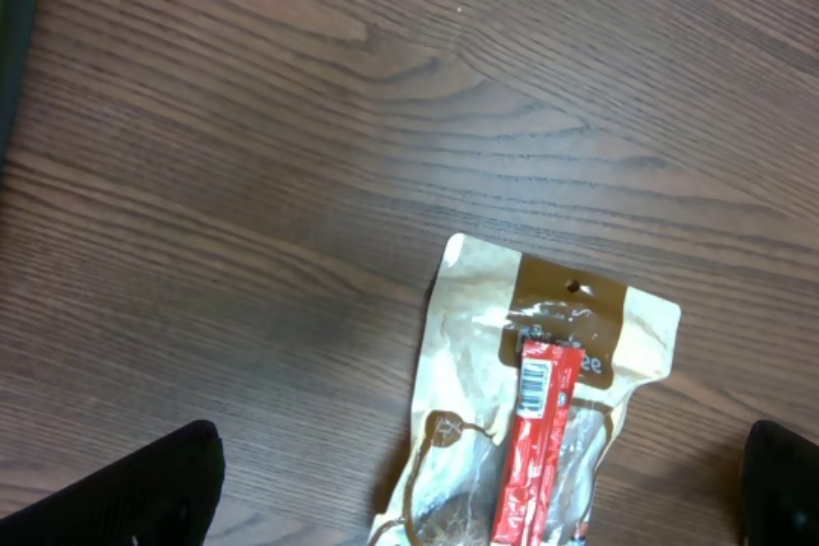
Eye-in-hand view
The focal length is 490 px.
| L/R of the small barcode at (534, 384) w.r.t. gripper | right |
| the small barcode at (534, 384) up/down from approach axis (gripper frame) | down 3.8 inches |
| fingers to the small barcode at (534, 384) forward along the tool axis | 5.5 inches |
